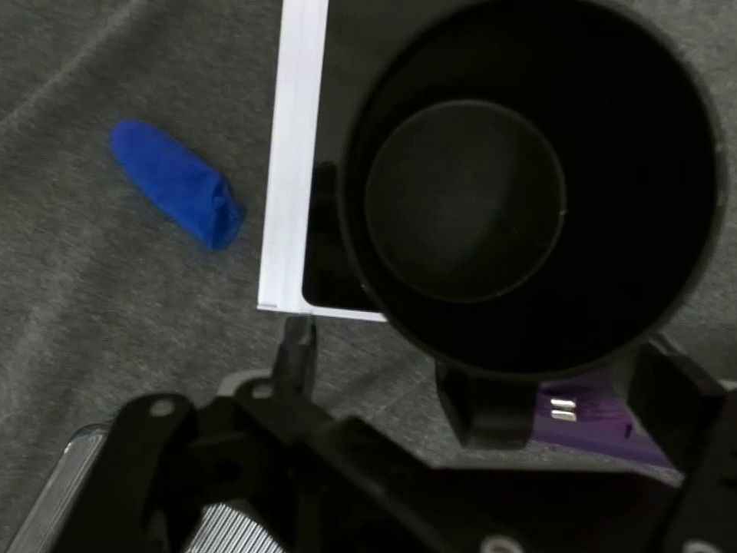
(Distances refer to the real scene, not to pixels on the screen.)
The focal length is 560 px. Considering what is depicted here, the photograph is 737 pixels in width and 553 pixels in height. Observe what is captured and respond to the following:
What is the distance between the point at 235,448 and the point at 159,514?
29mm

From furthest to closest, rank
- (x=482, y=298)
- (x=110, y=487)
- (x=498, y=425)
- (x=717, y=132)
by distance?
(x=482, y=298) → (x=498, y=425) → (x=717, y=132) → (x=110, y=487)

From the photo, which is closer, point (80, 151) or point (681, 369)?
point (681, 369)

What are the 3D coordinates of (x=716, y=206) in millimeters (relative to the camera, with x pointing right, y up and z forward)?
(75, 15, 122)

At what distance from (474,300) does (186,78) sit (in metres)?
0.152

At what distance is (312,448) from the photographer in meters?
0.090

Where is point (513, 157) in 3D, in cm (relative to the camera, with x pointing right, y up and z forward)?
(5.0, 4.1, 19.3)

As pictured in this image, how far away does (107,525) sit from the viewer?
0.079 meters

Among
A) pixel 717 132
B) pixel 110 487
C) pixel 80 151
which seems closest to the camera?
pixel 110 487

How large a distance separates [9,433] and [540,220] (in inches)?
9.61

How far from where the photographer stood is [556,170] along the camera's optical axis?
192 millimetres

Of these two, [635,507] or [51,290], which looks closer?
[635,507]

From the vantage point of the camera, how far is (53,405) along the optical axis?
0.824ft

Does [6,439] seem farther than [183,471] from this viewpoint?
Yes

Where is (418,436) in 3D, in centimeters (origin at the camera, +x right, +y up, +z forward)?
(2.3, -7.4, 25.9)

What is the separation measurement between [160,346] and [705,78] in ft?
0.868

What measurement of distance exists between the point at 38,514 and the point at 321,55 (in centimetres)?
23.4

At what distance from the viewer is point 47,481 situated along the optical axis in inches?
9.99

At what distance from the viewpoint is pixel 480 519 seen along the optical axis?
73 millimetres

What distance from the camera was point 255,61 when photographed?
0.239m

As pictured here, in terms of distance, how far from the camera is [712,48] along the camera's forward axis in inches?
9.54

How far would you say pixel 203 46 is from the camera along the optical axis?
0.237 m

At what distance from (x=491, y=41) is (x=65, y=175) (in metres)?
0.190
